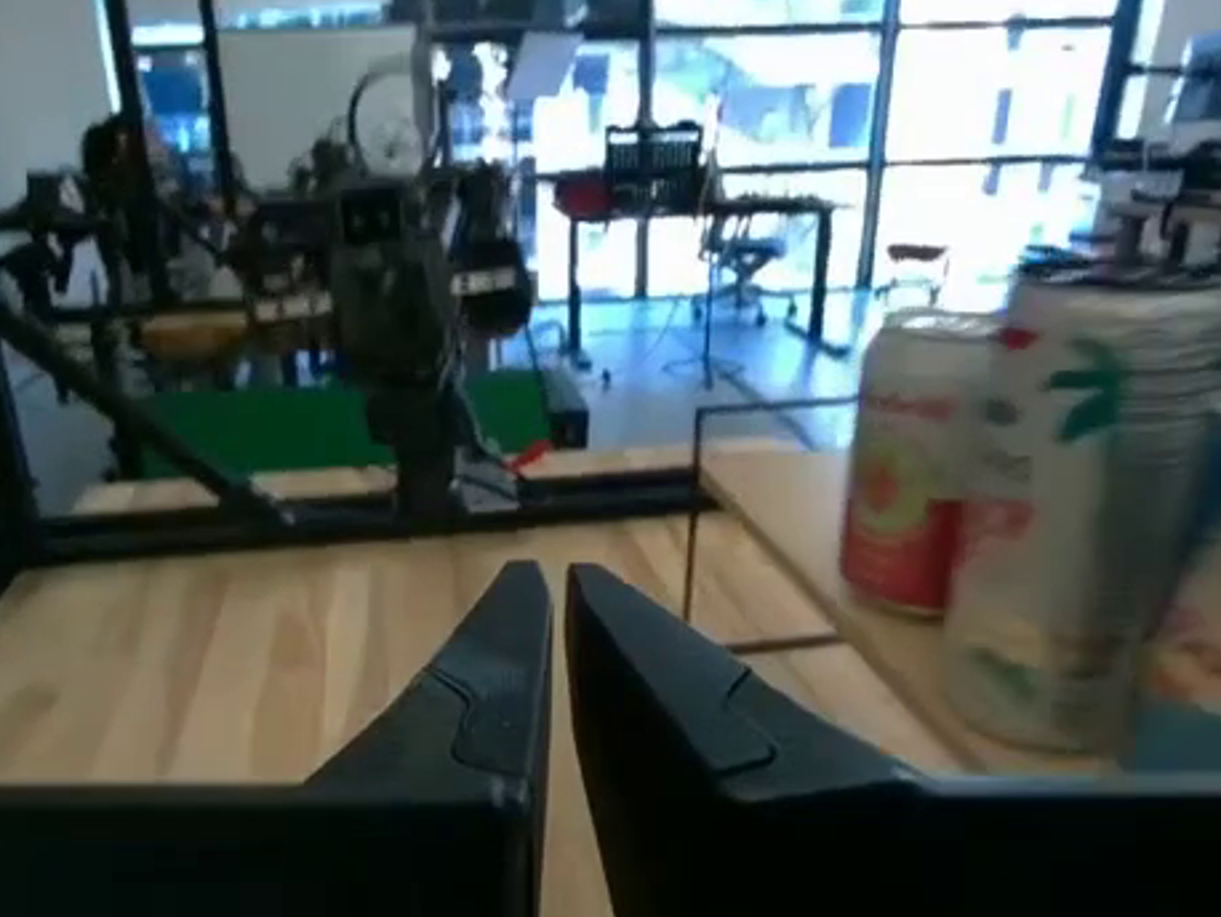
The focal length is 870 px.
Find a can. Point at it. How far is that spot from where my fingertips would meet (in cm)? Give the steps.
Where the fingertips would meet: at (575, 609), depth ≈ 10.9 cm
Can: at (926, 361), depth ≈ 32.6 cm
Forward = object depth - fingertip depth = 32.6 - 10.9 = 21.7 cm
Right of the fingertips ≈ 15.4 cm
Down from the fingertips ≈ -5.6 cm
Total distance = √(forward² + right² + down²) = √(21.7² + 15.4² + (-5.6)²) = 27.2 cm
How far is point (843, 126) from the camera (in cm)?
441.3
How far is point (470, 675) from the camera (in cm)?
7.4
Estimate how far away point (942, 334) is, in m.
0.321
